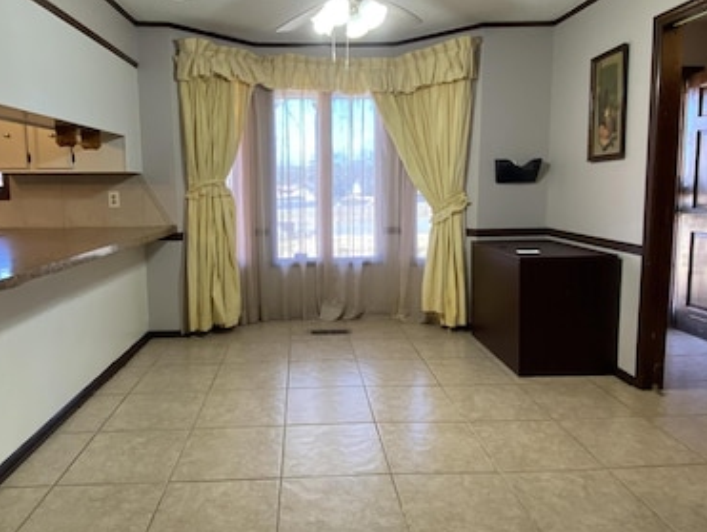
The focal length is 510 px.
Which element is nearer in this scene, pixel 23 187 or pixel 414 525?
pixel 414 525

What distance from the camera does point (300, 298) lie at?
4456 millimetres

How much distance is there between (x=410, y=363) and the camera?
3515 mm

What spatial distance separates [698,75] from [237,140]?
3568 mm

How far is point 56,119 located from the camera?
8.24 ft

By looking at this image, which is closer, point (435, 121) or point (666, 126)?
point (666, 126)

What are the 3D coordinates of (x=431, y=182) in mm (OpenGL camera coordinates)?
(620, 701, -4148)

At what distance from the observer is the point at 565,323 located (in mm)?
3310

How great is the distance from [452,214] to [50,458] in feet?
10.2

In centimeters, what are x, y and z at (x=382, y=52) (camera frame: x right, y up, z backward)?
(22, 181, -417)

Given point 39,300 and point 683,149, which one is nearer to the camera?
point 39,300

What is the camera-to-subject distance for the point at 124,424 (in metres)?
2.60

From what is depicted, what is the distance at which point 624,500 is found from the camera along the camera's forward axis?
2.08 m

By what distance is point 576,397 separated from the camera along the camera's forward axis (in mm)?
3036

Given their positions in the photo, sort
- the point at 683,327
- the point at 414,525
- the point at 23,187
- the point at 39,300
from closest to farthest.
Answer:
the point at 414,525 → the point at 39,300 → the point at 23,187 → the point at 683,327

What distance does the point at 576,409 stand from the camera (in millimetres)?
2887

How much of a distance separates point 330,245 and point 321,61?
1.52 metres

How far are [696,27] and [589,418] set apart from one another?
3.33 m

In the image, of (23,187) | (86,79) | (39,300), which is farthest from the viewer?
(23,187)

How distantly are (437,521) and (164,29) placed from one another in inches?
144

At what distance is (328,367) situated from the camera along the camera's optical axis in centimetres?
341

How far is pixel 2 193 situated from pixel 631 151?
14.4ft

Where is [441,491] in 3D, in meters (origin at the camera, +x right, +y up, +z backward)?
(0.34, -0.89, -2.11)
